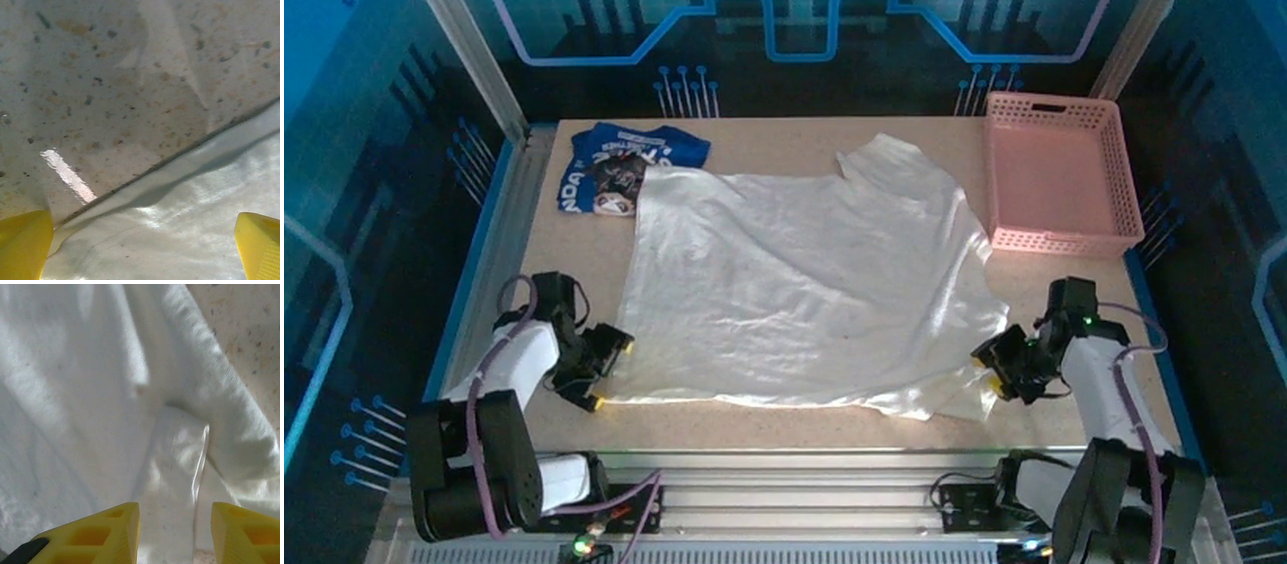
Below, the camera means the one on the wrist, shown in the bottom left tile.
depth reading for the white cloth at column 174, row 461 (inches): 5
